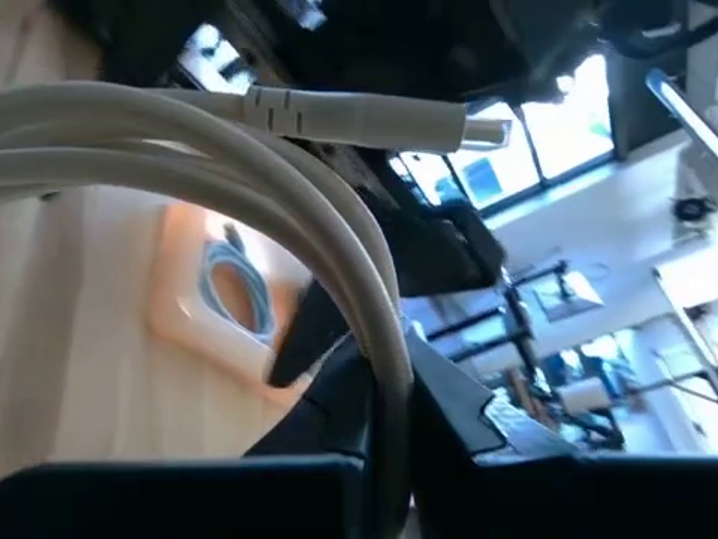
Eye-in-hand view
### Tell me if the spot at pixel [150, 351] is farther away than the spot at pixel [676, 334]. Return a boolean.
false

### Which is at a greater distance from the camera, the spot at pixel [91, 138] or the spot at pixel [646, 413]?
the spot at pixel [646, 413]

### what is distance of the spot at pixel [513, 80] to the camera
about 5.8 inches

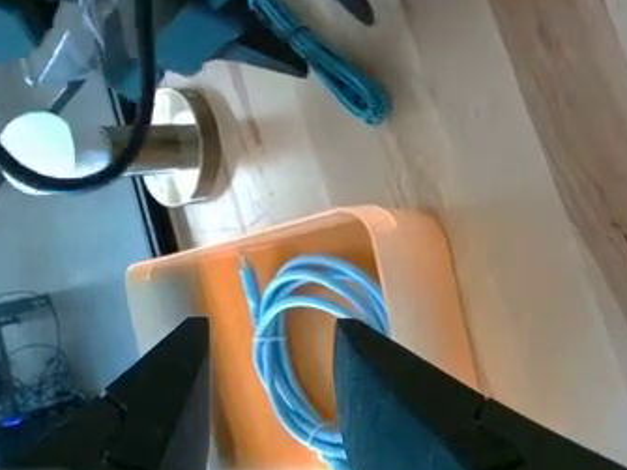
### Tell me if the spot at pixel [566, 58] is farther away than the spot at pixel [276, 317]. Return a boolean.
false

### Which is at a greater distance from the camera, the spot at pixel [203, 263] or the spot at pixel [562, 446]?
the spot at pixel [203, 263]

### what is distance of the spot at pixel [85, 356] to the camera
about 110.0 inches

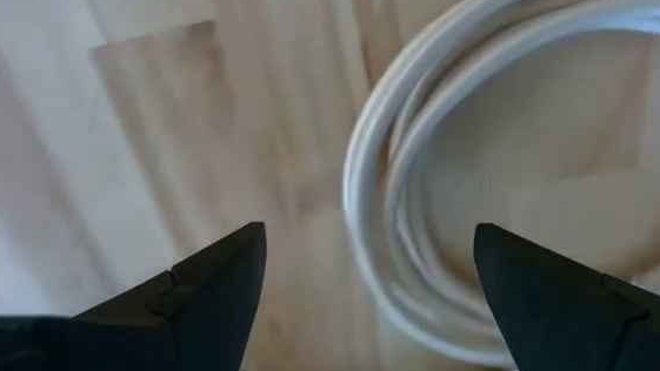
### Tell me if the spot at pixel [261, 348] is farther away than the spot at pixel [147, 21]. Return a boolean.
true

### Which is at a greater distance from the camera, the spot at pixel [567, 44] or the spot at pixel [448, 264]?
the spot at pixel [448, 264]

### what is distance of the spot at pixel [547, 196] to the camera
about 6.0 inches

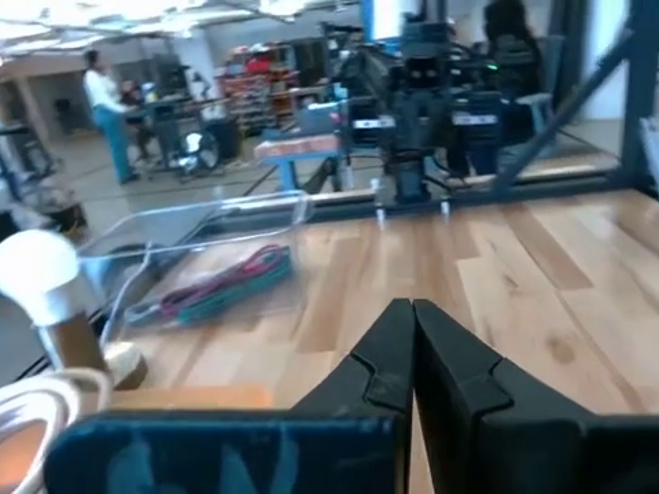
### Tell me if the spot at pixel [492, 338] is farther away than the spot at pixel [302, 51]. Return a boolean.
false

### Which is at a greater distance from the camera, the spot at pixel [645, 310] or the spot at pixel [253, 87]?
the spot at pixel [253, 87]

### what is distance of the spot at pixel [291, 100] to the camera
about 192.9 inches

